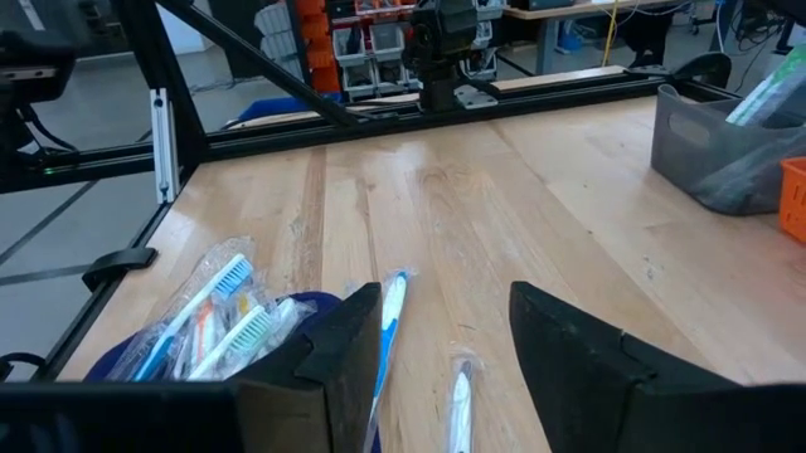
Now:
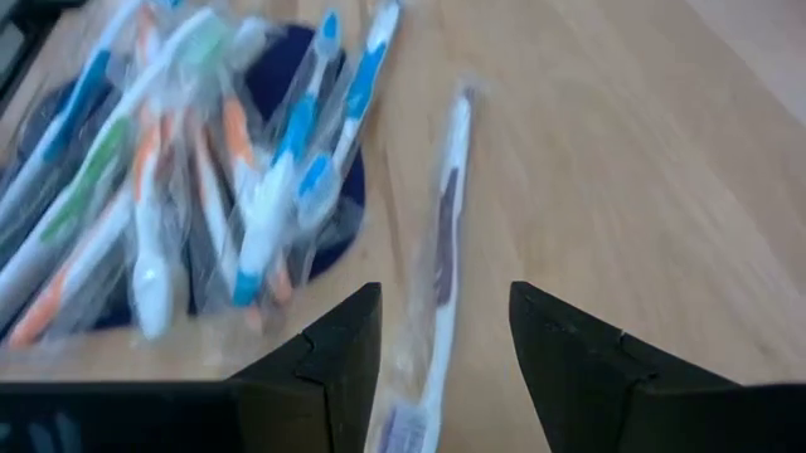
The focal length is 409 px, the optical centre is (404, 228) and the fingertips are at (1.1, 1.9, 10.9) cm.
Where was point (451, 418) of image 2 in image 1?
out of view
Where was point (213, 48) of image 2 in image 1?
[259, 337]
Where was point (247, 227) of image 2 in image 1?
out of view
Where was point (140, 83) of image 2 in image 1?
[196, 373]
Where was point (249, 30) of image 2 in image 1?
[288, 313]
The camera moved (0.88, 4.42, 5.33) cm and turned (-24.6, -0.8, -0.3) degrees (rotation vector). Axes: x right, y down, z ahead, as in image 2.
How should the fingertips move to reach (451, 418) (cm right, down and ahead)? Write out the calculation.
In image 1: out of view, so can't triangulate
Depth ~ 13.5 cm
Right of the camera = (x - centre x) * depth / focal length = (451 - 404) * 13.5 / 409 = 1.6 cm
Down from the camera = (y - centre y) * depth / focal length = (418 - 228) * 13.5 / 409 = 6.3 cm
From the fingertips = (right, down, depth) - fingertips = (1.6, 6.3, 13.5) - (1.1, 1.9, 10.9) = (0.5, 4.4, 2.6) cm
If I closed now, would that point be between the fingertips? no
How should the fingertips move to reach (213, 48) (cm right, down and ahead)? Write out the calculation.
In image 1: (259, 337)
Lens distortion: small
With the camera's turn undone = (259, 337) rotated by (24.6, 0.8, 0.3) degrees = (268, 157)
Disparity in y = 157 - 48 = 109 px
Pixels from centre = 157 - 228 = -71 px
Depth = (focal length * move down - pixels from centre * move ahead) / disparity = (409 * 4.42 - (-71) * 5.33) / 109 = (1807.78 - (-378.43)) / 109 = 2186.21 / 109 = 20.1 cm
Right of the camera ~ -9.5 cm
Down from the camera ~ -9.0 cm
From the fingertips = (right, down, depth) - fingertips = (-9.5, -9.0, 20.1) - (1.1, 1.9, 10.9) = (-10.6, -10.9, 9.2) cm
If I closed now, would that point be between the fingertips? no
